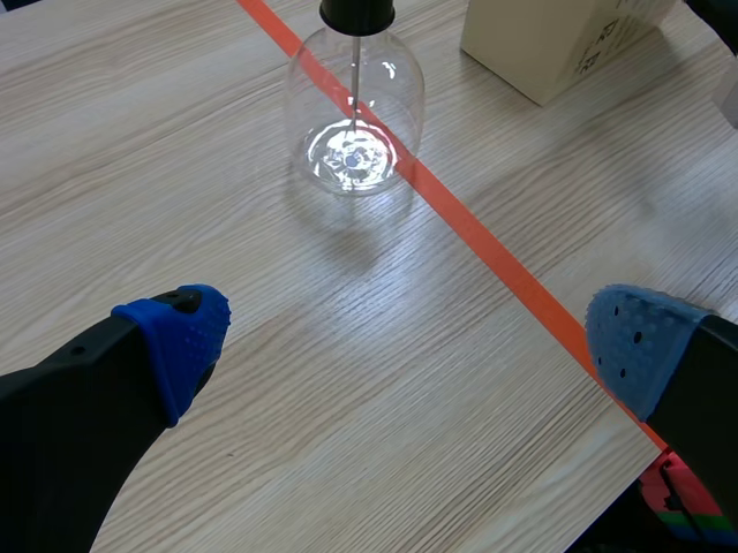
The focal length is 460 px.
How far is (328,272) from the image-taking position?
303 millimetres

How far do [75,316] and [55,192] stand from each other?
0.102 meters

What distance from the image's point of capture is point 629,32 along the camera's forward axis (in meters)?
0.382

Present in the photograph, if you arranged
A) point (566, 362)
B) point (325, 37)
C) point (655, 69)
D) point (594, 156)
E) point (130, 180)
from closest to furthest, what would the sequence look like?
point (325, 37) → point (566, 362) → point (130, 180) → point (594, 156) → point (655, 69)

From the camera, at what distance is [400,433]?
0.260 meters

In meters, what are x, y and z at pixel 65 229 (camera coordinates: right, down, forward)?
(-0.212, -0.039, 0.309)

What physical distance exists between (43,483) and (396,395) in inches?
8.60

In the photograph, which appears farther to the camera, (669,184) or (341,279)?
(669,184)

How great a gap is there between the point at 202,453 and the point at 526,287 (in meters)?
0.225

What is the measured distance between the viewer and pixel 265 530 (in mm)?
237

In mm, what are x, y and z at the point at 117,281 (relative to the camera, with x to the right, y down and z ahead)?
(-167, -3, 295)

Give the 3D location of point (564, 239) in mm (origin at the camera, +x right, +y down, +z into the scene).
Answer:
(136, -34, 320)

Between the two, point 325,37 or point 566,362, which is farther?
point 566,362

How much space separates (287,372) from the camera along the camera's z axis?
273 mm

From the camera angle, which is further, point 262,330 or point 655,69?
point 655,69

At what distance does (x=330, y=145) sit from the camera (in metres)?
0.286

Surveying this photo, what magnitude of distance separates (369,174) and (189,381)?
24.1 centimetres

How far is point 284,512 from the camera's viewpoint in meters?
0.241

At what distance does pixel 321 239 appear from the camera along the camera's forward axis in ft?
1.028

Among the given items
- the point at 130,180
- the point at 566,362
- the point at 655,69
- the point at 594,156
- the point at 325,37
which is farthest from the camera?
the point at 655,69

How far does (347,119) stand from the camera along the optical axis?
26.9cm

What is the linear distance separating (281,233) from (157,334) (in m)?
0.236

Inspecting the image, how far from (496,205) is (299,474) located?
0.735 ft
